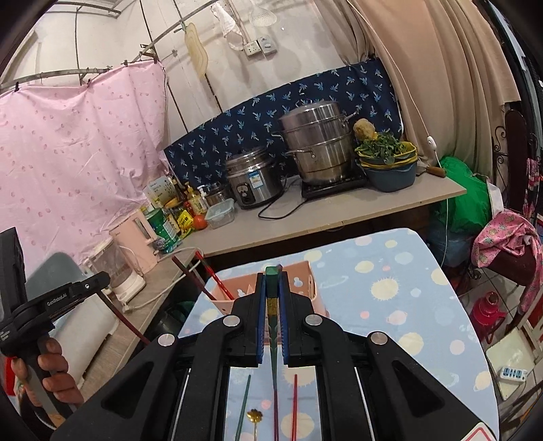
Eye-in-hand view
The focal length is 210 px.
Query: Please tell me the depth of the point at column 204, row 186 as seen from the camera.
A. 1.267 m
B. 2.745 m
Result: A. 1.267 m
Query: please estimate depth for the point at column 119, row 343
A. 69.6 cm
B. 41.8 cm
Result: B. 41.8 cm
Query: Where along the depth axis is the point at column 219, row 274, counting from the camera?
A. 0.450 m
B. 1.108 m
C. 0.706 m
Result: C. 0.706 m
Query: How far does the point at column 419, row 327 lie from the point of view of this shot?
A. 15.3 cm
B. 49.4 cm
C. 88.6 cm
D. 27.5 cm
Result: D. 27.5 cm
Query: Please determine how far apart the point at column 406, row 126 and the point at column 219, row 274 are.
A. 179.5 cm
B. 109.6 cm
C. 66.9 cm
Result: B. 109.6 cm
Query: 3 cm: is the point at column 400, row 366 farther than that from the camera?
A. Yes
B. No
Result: A. Yes
